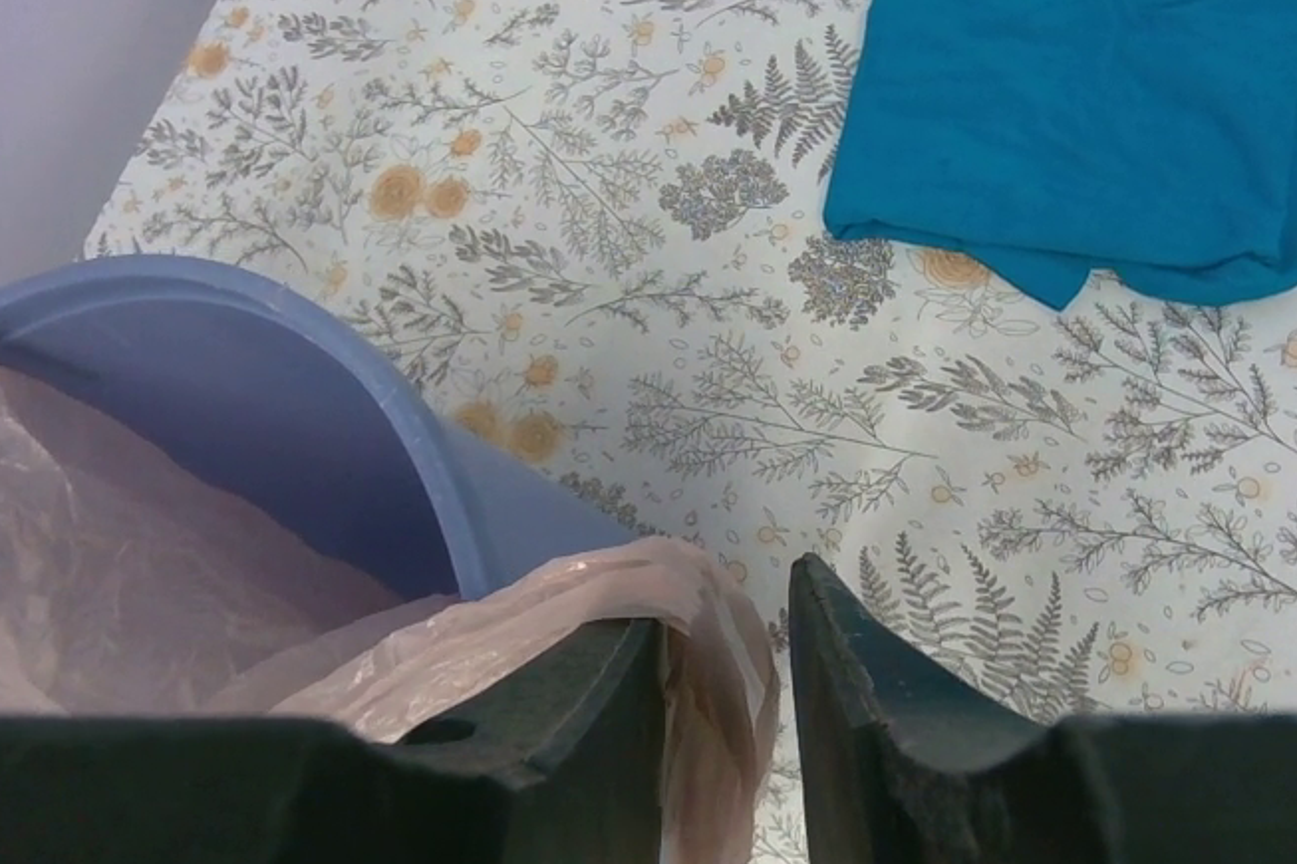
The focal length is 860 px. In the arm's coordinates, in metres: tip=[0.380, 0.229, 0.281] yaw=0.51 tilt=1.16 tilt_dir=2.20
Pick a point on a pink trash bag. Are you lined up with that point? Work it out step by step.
Pink trash bag: at (100, 590)
Spot straight below the gripper: (894, 652)
Offset right in the picture ≈ -0.199 m
Offset up in the picture ≈ 0.009 m
Picture right, in the arm's axes = (cos(yaw), sin(yaw)) = (cos(0.51), sin(0.51)) = (0.873, 0.488)
Picture up, in the arm's axes = (-sin(yaw), cos(yaw)) = (-0.488, 0.873)
Move = offset right · picture right + offset up · picture up = -0.199 · (0.873, 0.488) + 0.009 · (-0.488, 0.873) = (-0.178, -0.089) m
New position = tip + move = (0.380, 0.229) + (-0.178, -0.089) = (0.202, 0.140) m
Distance to move = √((-0.178)² + (-0.089)²) = 0.199 m
Lined up (within 0.02 m)? 0.199 ≥ 0.02, so no
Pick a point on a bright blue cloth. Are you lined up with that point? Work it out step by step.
Bright blue cloth: at (1083, 134)
Spot straight below the gripper: (894, 652)
Offset right in the picture ≈ 0.109 m
Offset up in the picture ≈ 0.247 m
Picture right, in the arm's axes = (cos(yaw), sin(yaw)) = (cos(0.51), sin(0.51)) = (0.873, 0.488)
Picture up, in the arm's axes = (-sin(yaw), cos(yaw)) = (-0.488, 0.873)
Move = offset right · picture right + offset up · picture up = 0.109 · (0.873, 0.488) + 0.247 · (-0.488, 0.873) = (-0.025, 0.269) m
New position = tip + move = (0.380, 0.229) + (-0.025, 0.269) = (0.355, 0.498) m
Distance to move = √((-0.025)² + 0.269²) = 0.270 m
Lined up (within 0.02 m)? 0.270 ≥ 0.02, so no
